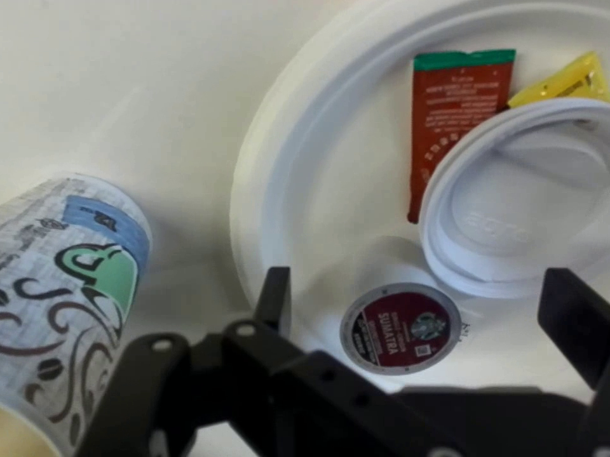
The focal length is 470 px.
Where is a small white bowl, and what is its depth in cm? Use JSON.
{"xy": [527, 209], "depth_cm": 19.3}
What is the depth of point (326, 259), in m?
0.219
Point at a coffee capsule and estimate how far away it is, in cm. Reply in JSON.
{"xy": [403, 329], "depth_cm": 19.0}
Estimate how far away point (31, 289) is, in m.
0.132
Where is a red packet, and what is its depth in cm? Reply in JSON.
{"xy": [457, 108], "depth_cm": 17.6}
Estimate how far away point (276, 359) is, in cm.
10.1
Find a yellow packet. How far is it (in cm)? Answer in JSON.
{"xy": [571, 82], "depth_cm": 17.1}
